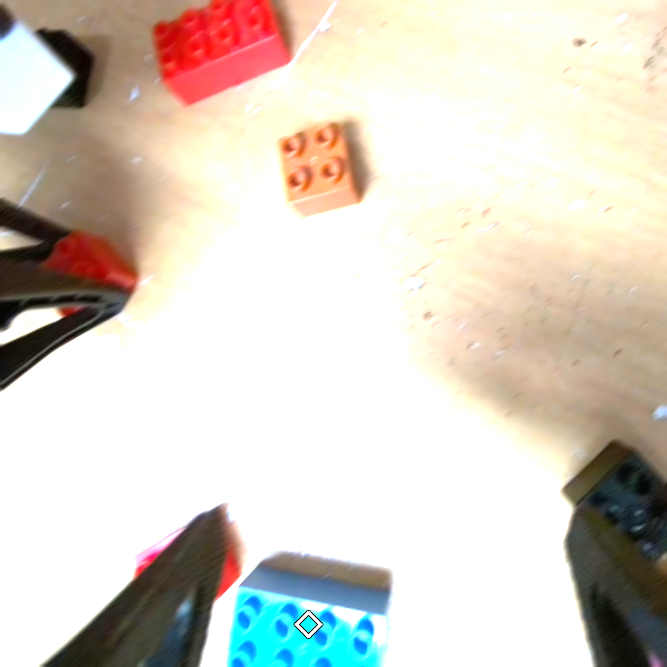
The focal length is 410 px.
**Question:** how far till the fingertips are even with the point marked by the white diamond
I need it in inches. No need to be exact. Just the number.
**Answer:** 1

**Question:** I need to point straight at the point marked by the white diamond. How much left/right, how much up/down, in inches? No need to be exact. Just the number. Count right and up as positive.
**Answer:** -1, -4

